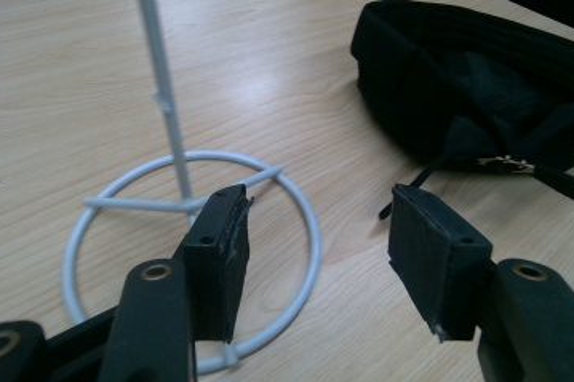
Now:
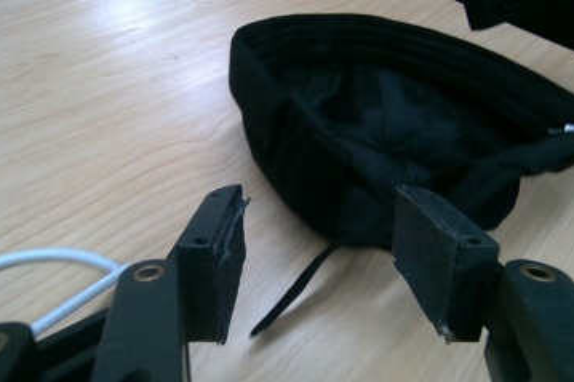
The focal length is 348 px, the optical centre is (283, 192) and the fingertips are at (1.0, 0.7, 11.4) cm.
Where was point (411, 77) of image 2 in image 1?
[493, 59]
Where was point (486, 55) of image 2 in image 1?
[560, 41]
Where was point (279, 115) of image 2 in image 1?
[407, 62]
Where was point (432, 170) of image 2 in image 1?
[511, 123]
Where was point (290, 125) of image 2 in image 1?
[416, 69]
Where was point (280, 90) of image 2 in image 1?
[410, 44]
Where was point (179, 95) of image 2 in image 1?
[297, 60]
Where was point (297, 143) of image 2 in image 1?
[420, 83]
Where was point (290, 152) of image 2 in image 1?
[410, 91]
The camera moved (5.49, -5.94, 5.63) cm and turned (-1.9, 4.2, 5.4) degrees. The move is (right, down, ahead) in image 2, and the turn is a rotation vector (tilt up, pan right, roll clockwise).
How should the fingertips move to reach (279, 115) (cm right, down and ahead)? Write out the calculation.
In image 1: (407, 62)
Lens distortion: small
With the camera's turn undone = (407, 62) rotated by (1.9, -4.2, -5.4) degrees = (367, 42)
Parallax in x = 367 − 279 = 88 px
Pixels from centre = 367 − 283 = 84 px
Depth = (focal length × move right − pixels from centre × move ahead) / parallax = (348 × 5.49 − 84 × 5.63) / 88 = (1910.52 − 472.92) / 88 = 1437.6 / 88 = 16.3 cm
Right of the camera = (x − centre x) × depth / focal length = (279 − 283) × 16.3 / 348 = -0.2 cm
Down from the camera = (y − centre y) × depth / focal length = (115 − 192) × 16.3 / 348 = -3.6 cm
From the fingertips = (right, down, depth) − fingertips = (-0.2, -3.6, 16.3) − (1.0, 0.7, 11.4) = (-1.2, -4.3, 4.9) cm
Between the fingers? no
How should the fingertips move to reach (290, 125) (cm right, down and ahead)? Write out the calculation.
In image 1: (416, 69)
Lens distortion: small
With the camera's turn undone = (416, 69) rotated by (1.9, -4.2, -5.4) degrees = (377, 48)
Parallax in x = 377 − 290 = 87 px
Pixels from centre = 377 − 283 = 94 px
Depth = (focal length × move right − pixels from centre × move ahead) / parallax = (348 × 5.49 − 94 × 5.63) / 87 = (1910.52 − 529.22) / 87 = 1381.3 / 87 = 15.9 cm
Right of the camera = (x − centre x) × depth / focal length = (290 − 283) × 15.9 / 348 = 0.3 cm
Down from the camera = (y − centre y) × depth / focal length = (125 − 192) × 15.9 / 348 = -3.1 cm
From the fingertips = (right, down, depth) − fingertips = (0.3, -3.1, 15.9) − (1.0, 0.7, 11.4) = (-0.7, -3.8, 4.5) cm
Between the fingers? no
